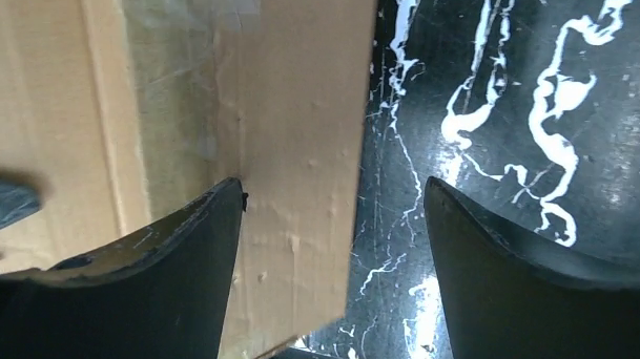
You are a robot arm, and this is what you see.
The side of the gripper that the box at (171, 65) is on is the left.
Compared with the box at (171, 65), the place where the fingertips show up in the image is lower.
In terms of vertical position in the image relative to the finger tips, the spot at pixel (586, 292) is further down.
